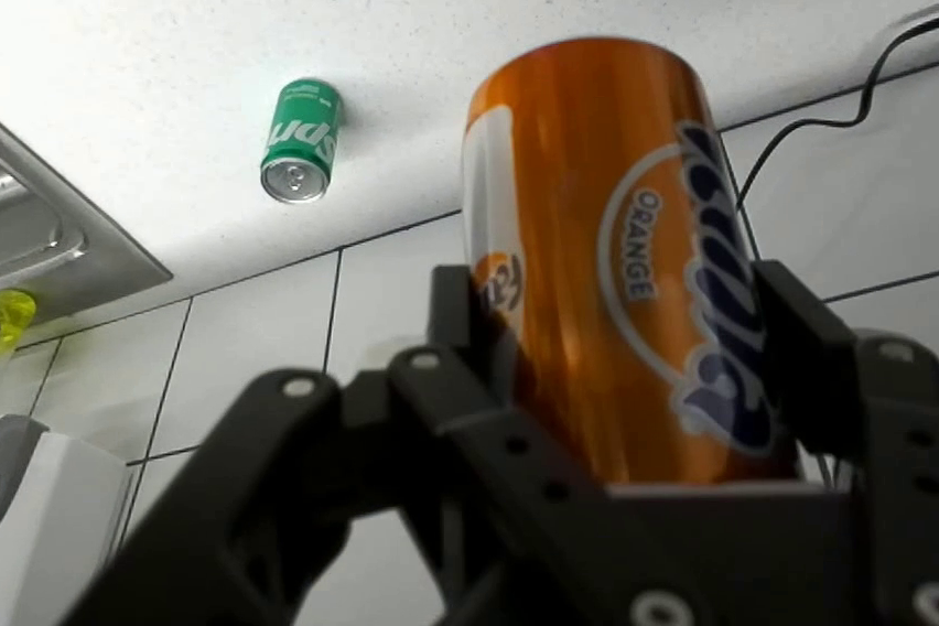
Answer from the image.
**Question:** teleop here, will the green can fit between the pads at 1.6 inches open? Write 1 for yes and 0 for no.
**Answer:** 0

